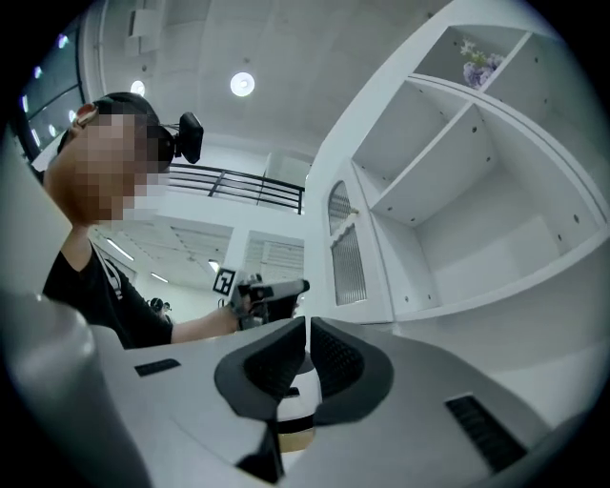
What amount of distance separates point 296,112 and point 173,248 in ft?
15.372

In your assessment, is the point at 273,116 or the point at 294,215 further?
the point at 273,116

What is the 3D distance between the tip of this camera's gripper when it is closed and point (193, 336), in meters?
0.320

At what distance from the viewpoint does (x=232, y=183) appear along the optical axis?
2.444m

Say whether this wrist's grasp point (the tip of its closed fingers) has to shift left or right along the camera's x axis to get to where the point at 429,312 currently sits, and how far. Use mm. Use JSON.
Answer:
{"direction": "right", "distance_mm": 242}

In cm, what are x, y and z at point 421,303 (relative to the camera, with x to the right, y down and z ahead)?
(32.2, 16.2, 32.3)

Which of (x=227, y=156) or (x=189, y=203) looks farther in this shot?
(x=227, y=156)

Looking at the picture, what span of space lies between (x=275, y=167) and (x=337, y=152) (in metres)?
3.001

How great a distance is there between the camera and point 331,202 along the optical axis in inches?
29.31

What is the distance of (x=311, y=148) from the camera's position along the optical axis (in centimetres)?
372.1

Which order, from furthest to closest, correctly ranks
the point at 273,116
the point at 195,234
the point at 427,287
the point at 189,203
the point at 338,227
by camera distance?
1. the point at 273,116
2. the point at 195,234
3. the point at 189,203
4. the point at 338,227
5. the point at 427,287

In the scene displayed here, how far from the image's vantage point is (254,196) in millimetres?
2517

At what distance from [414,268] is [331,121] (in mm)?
4575

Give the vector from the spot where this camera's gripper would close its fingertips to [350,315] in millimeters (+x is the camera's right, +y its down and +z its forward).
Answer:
(141, 161, 302)

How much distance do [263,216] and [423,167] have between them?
204.0 cm

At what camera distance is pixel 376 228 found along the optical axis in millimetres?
394

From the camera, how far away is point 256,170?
126.19 inches

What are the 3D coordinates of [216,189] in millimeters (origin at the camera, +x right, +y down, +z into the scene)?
(-1637, -1034, 2275)

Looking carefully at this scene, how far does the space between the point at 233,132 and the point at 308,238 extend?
3723mm

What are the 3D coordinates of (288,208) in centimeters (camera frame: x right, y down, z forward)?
(-34.2, -70.1, 261.7)

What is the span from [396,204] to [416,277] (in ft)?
0.758

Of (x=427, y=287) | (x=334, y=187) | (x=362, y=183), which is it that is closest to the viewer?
(x=427, y=287)

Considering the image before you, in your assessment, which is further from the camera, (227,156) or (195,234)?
(227,156)

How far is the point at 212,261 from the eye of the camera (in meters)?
2.843

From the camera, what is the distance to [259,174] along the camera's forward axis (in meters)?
3.164

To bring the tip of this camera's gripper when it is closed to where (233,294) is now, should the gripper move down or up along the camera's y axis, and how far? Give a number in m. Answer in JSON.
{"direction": "down", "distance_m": 0.036}

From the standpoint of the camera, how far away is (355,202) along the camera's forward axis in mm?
485
